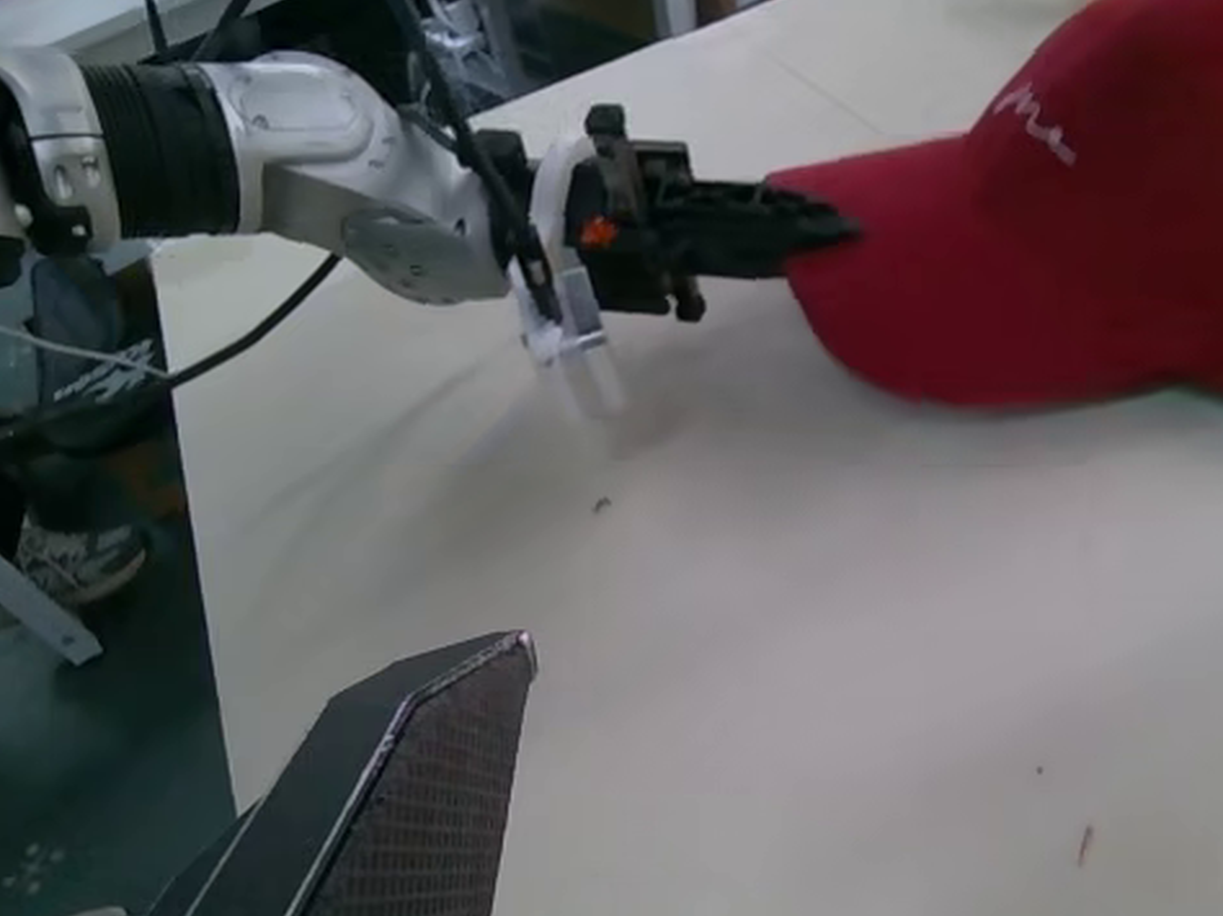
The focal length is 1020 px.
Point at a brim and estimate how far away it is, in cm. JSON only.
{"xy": [943, 305], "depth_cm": 38.9}
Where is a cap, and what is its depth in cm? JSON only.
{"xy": [1211, 194], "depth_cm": 35.2}
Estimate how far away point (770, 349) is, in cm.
44.4
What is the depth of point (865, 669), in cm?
32.9
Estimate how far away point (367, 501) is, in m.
0.43
